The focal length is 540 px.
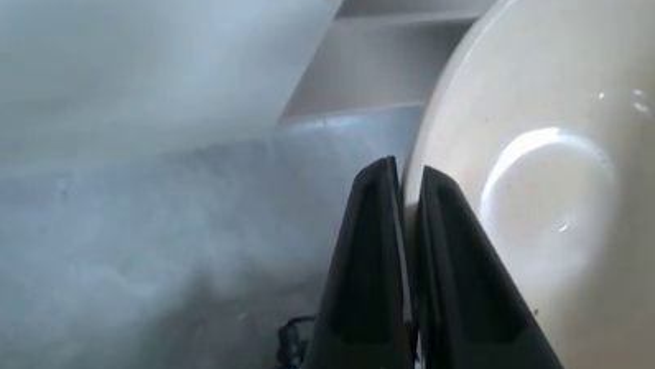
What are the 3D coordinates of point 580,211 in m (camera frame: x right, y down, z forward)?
(0.079, 0.008, 0.161)

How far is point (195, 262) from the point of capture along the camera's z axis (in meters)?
0.818

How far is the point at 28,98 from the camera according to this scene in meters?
0.445

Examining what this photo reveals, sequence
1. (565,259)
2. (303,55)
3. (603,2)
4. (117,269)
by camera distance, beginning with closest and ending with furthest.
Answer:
1. (603,2)
2. (565,259)
3. (303,55)
4. (117,269)

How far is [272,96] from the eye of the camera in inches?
24.11

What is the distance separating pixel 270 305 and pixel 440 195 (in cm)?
77.1

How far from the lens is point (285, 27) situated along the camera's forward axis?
1.450 feet

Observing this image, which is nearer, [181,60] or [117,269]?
[181,60]

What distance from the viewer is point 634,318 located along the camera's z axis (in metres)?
0.157

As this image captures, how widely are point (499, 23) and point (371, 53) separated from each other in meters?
0.714

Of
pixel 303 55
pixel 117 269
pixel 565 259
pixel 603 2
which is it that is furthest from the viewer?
pixel 117 269

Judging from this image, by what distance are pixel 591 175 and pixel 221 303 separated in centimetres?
72.7

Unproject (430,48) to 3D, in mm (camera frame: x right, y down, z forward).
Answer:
(162, -214, 839)

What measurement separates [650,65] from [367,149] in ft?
2.549

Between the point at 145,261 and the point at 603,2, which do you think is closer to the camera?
the point at 603,2

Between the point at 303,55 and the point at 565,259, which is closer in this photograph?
the point at 565,259

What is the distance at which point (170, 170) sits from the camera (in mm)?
830

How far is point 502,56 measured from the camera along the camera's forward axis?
0.419ft

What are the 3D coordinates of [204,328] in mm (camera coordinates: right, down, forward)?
(-185, 218, 808)

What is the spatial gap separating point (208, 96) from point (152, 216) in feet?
1.056

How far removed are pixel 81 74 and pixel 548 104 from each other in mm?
381

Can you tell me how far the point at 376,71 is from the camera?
80.8 cm

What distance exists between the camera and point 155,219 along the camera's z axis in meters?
0.813
